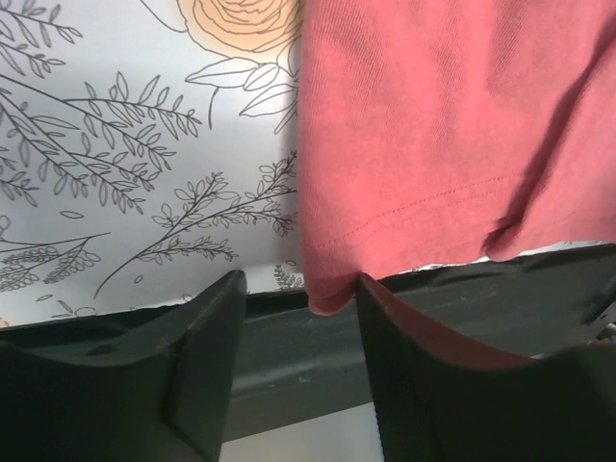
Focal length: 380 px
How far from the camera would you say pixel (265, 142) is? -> ~0.118 m
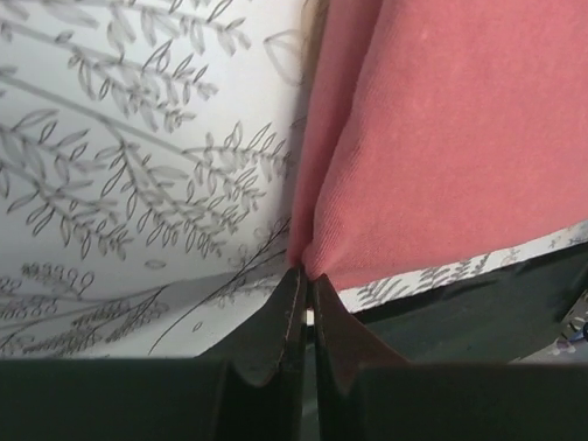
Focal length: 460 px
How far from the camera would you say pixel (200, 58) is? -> ~0.100 m
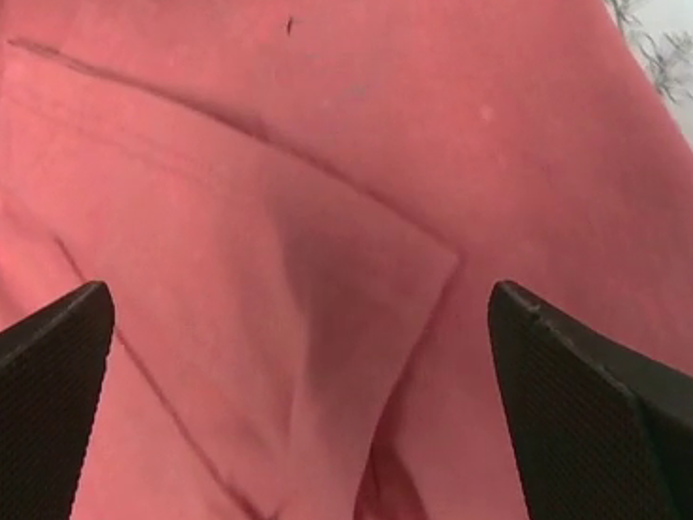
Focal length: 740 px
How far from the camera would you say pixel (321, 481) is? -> ~0.215 m
